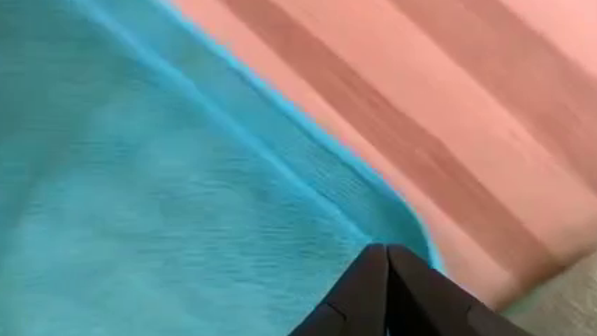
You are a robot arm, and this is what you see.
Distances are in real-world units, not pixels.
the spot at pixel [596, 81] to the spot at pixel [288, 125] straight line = 4.6 in
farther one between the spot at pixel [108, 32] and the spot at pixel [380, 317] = the spot at pixel [108, 32]
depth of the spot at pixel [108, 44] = 7.4 in
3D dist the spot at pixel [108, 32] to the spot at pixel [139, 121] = 1.4 in
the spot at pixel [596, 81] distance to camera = 6.3 in
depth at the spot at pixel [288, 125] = 7.0 in
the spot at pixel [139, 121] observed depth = 7.3 in
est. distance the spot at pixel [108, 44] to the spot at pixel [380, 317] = 6.4 in
